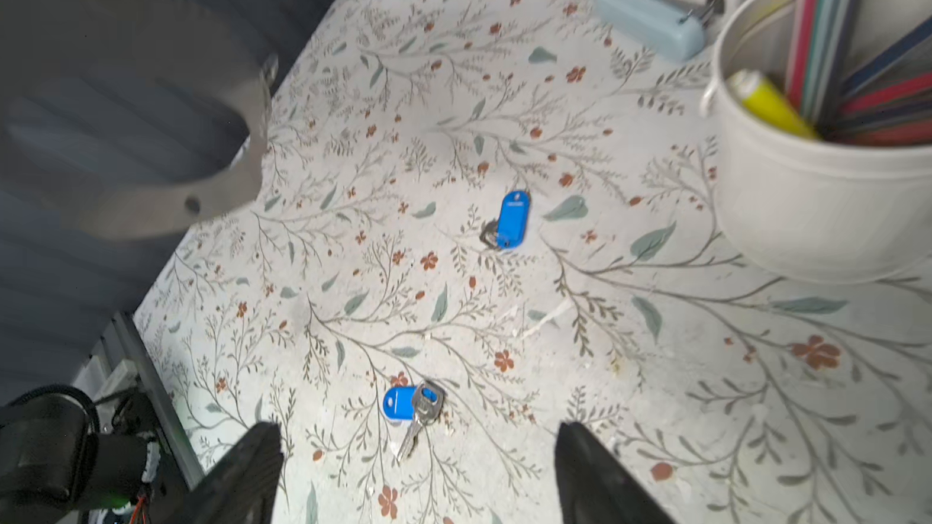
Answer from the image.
To be centred horizontally in the shot, must the white cup move to the right or to the left?
1: left
2: right
1
For a robot that picked up the blue tag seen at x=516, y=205, which way would it carry it to reach the white cup, left or right in the frame?
1: left
2: right
2
In the image, which vertical direction moves the gripper away from the pale blue stapler?
1: up
2: down
2
To end up at the white cup, does the pale blue stapler have to move farther from the camera or closer to it?
1: farther
2: closer
2
Relative to the gripper, is the pale blue stapler positioned on the left or the right in this image?
1: right
2: left
1
